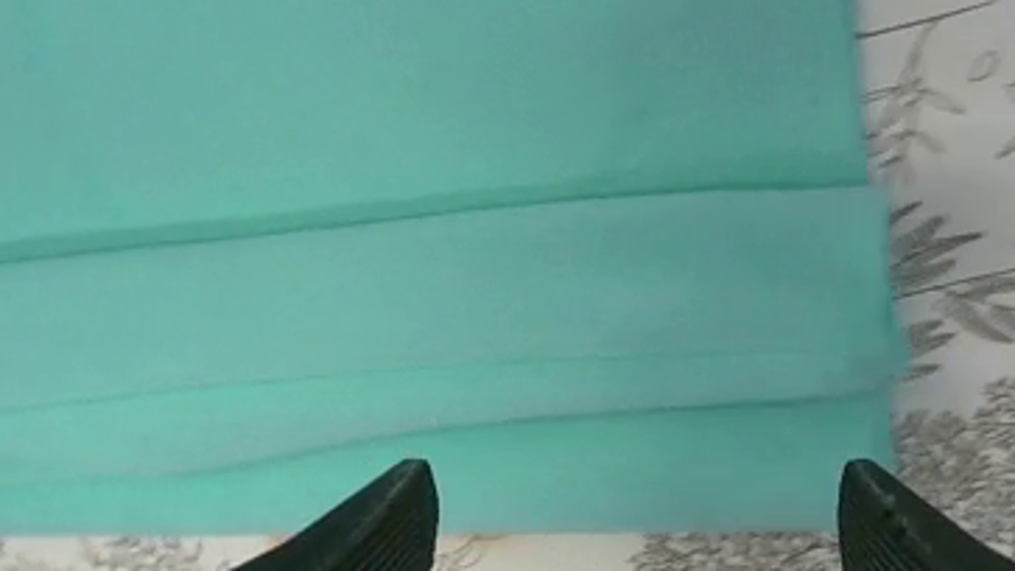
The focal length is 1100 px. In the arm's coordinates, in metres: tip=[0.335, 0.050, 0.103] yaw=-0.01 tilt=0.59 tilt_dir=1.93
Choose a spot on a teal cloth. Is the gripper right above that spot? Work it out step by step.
Teal cloth: pixel (303, 71)
Where the gripper would land: (738, 303)
Gap right in the picture: about -0.097 m
Gap up in the picture: about 0.046 m
Picture right, in the arm's axes = (cos(yaw), sin(yaw)) = (cos(-0.01), sin(-0.01)) = (1.000, -0.010)
Picture up, in the arm's axes = (-sin(yaw), cos(yaw)) = (0.010, 1.000)
Move = gap right * picture right + gap up * picture up = -0.097 * (1.000, -0.010) + 0.046 * (0.010, 1.000) = (-0.097, 0.047) m
Target = tip + move = (0.335, 0.050) + (-0.097, 0.047) = (0.238, 0.097) m
Distance to move = sqrt((-0.097)^2 + 0.047^2) = 0.108 m
Lined up (within 0.02 m)? 0.108 >= 0.02, so no
